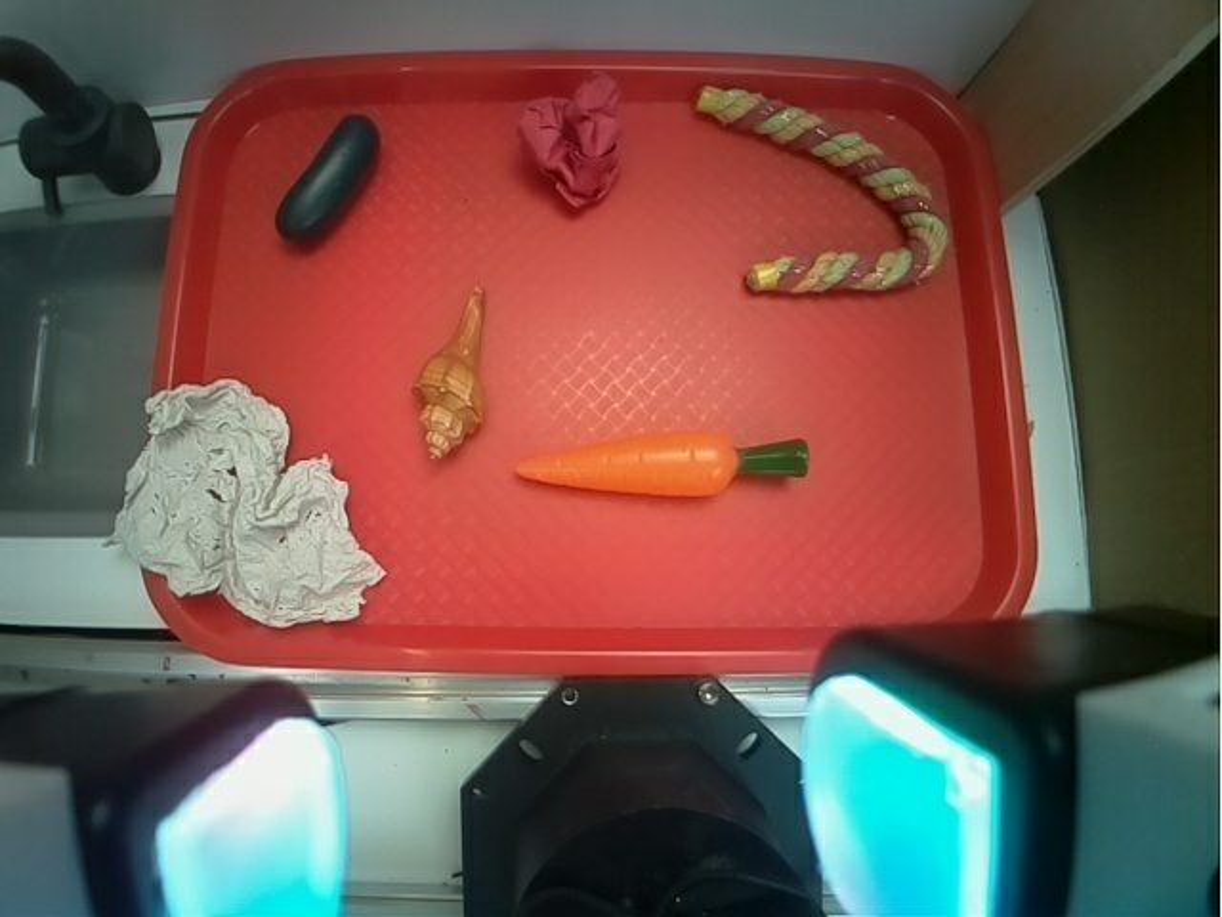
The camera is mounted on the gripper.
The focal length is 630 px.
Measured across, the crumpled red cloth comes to 4.2 centimetres.
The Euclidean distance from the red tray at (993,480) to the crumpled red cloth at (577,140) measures 25.4 centimetres.
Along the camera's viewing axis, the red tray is 29.2 centimetres out.
